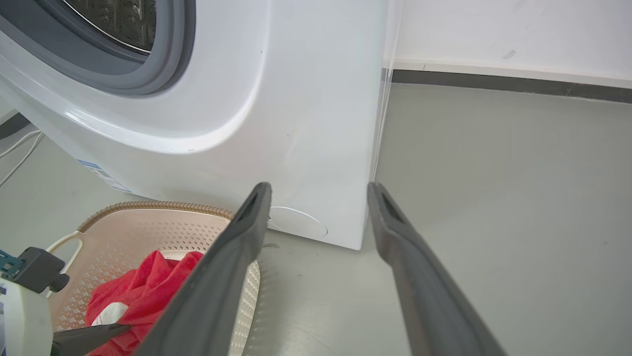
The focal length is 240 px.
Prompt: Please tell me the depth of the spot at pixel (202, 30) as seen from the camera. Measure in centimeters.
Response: I'd estimate 20 cm.

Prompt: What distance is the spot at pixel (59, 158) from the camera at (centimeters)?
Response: Maybe 75 cm.

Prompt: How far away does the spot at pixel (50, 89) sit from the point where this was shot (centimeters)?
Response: Maybe 34 cm.

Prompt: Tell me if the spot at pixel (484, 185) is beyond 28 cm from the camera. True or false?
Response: True

